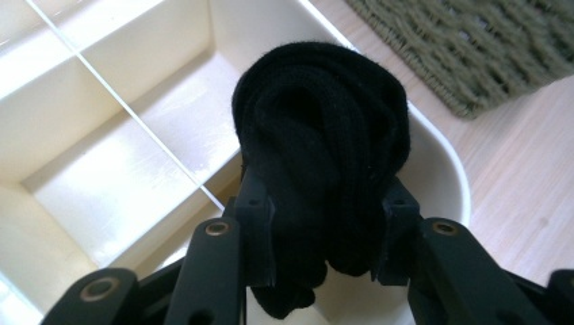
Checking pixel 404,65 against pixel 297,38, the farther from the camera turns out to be pixel 404,65.
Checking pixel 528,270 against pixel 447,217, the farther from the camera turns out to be pixel 528,270.
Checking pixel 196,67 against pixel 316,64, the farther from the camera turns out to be pixel 196,67.
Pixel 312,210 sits 70 millimetres from the camera.
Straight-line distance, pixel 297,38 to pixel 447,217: 76 millimetres.
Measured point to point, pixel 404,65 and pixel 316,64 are 130 millimetres apart.
